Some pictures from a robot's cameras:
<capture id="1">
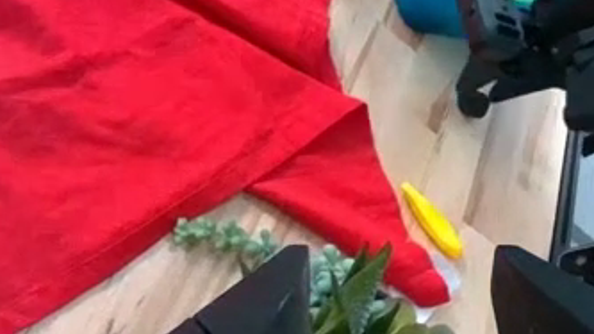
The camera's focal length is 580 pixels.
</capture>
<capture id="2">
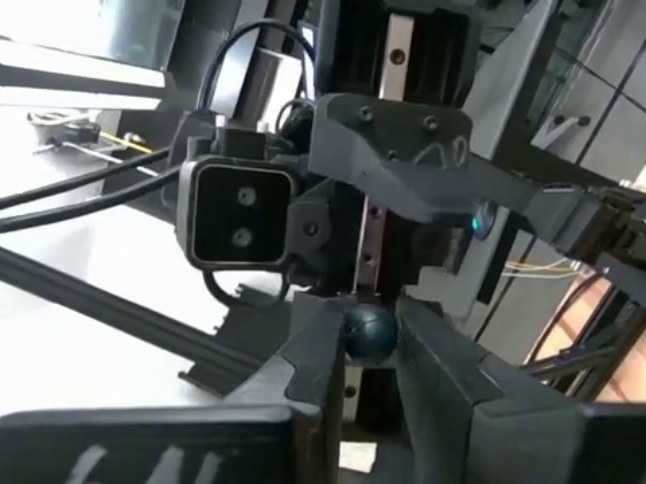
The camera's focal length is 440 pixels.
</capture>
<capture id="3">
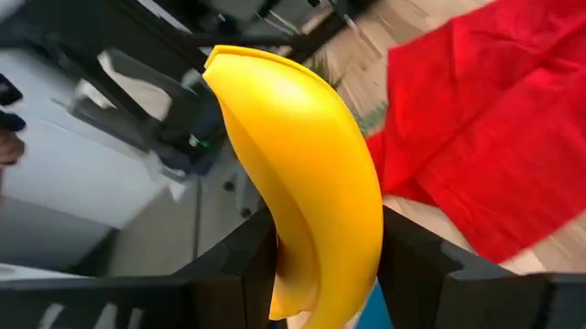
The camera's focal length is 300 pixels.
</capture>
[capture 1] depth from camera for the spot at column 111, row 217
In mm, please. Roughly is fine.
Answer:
311 mm
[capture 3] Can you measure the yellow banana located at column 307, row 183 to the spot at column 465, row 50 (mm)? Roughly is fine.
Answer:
454 mm
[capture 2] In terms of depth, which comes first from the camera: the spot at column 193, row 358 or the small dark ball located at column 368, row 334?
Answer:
the small dark ball located at column 368, row 334
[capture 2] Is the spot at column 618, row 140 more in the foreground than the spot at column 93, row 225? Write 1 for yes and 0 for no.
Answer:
1
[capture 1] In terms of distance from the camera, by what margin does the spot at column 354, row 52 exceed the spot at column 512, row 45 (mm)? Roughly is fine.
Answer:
79 mm
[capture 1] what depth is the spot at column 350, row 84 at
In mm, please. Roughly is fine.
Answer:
434 mm
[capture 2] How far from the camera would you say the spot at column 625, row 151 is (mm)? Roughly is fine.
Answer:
2184 mm
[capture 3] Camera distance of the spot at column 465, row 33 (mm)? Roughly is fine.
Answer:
438 mm
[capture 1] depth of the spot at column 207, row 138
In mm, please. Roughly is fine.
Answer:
355 mm
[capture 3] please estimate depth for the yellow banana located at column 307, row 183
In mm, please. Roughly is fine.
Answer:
76 mm
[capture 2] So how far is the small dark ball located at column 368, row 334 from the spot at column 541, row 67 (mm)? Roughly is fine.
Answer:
1086 mm
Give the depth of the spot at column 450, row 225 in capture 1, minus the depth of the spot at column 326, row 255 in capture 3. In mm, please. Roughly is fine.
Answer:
331 mm
